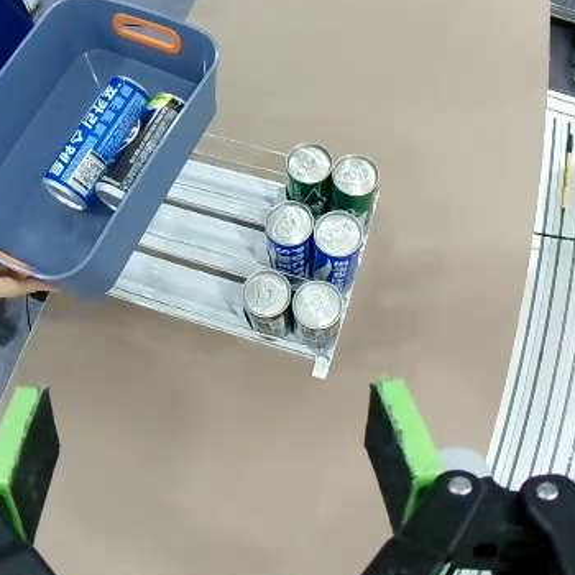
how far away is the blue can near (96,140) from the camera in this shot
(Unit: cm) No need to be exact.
About 55 cm

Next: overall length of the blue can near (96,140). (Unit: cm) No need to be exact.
About 13 cm

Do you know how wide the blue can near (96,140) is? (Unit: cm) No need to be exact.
About 5 cm

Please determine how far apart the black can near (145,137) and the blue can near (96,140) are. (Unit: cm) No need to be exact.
About 5 cm

